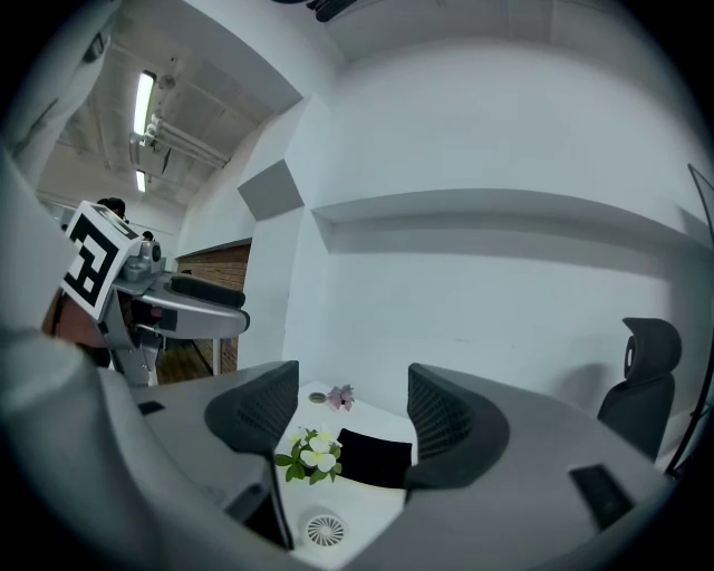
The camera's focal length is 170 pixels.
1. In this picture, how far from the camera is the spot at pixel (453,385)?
5.7 cm
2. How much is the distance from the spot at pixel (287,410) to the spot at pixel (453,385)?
9.0 cm
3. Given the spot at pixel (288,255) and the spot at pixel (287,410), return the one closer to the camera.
The spot at pixel (287,410)
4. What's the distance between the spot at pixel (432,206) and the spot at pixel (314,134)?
62.3 cm
